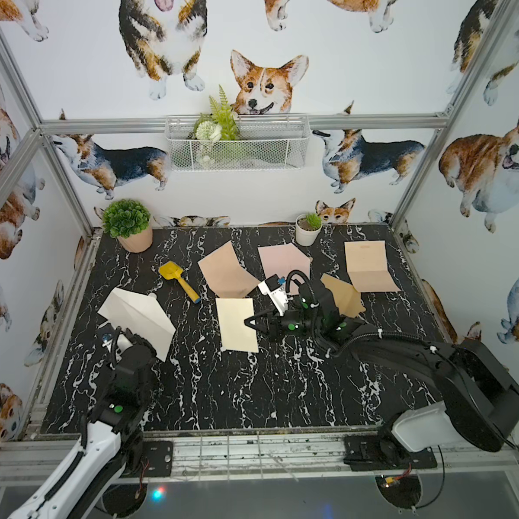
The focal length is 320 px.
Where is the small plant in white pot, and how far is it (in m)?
(308, 225), 1.131 m
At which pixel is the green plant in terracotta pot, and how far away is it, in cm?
(127, 221), 103.6 cm
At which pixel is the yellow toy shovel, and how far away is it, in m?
(171, 270), 1.089 m
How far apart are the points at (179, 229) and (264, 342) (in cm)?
56.0
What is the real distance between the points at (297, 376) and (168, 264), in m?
0.554
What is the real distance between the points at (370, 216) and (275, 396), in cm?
80.1
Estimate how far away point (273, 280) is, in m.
0.752
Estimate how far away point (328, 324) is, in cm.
68.0
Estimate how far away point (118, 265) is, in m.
1.134
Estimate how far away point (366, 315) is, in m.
0.999
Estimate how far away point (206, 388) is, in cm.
86.2
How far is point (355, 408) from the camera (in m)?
0.830
